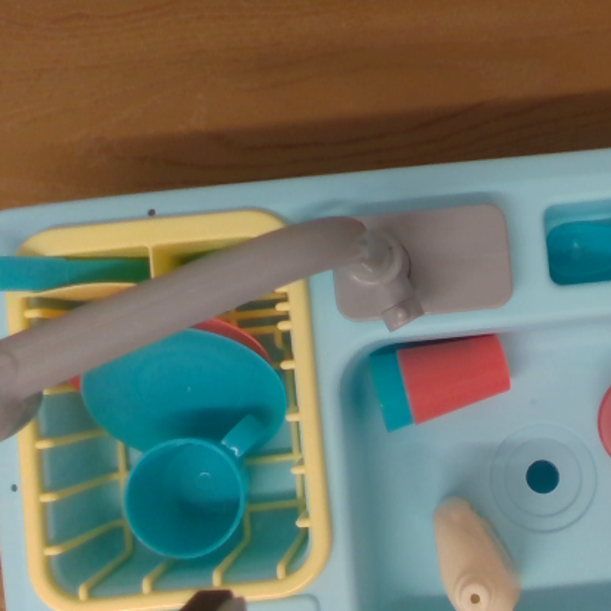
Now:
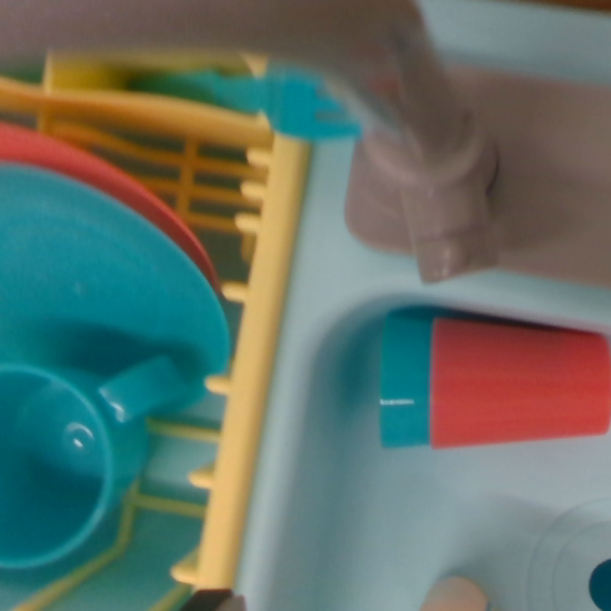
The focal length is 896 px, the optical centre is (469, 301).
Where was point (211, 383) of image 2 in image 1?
[287, 417]
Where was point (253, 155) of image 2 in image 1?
[278, 289]
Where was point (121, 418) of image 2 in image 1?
[237, 455]
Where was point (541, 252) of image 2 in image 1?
[443, 299]
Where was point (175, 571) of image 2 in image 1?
[299, 523]
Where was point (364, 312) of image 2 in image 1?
[358, 357]
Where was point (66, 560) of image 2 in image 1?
[222, 548]
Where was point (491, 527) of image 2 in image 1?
[461, 464]
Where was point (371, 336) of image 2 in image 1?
[363, 370]
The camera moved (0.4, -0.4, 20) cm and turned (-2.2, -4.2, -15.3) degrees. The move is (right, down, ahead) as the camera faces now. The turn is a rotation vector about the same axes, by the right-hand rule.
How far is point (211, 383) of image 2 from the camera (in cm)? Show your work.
Match in image 1: (287, 417)
Lens distortion: small
Corrected for the turn = (287, 417) rotated by (2.2, 4.2, 15.3) degrees = (335, 339)
Disparity in x = 335 - 211 = 124 px
Pixels from centre = 335 - 469 = -134 px
Depth = (focal length · move right - pixels from centre · move ahead) / disparity = (896 · 0.4 - (-134) · 20) / 124 = (358.4 - (-2680)) / 124 = 3038.4 / 124 = 24.5 cm
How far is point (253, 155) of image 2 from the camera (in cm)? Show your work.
Match in image 1: (278, 289)
Lens distortion: small
Corrected for the turn = (278, 289) rotated by (2.2, 4.2, 15.3) degrees = (359, 214)
Disparity in x = 359 - 253 = 106 px
Pixels from centre = 359 - 469 = -110 px
Depth = (focal length · move right - pixels from centre · move ahead) / disparity = (896 · 0.4 - (-110) · 20) / 106 = (358.4 - (-2200)) / 106 = 2558.4 / 106 = 24.1 cm
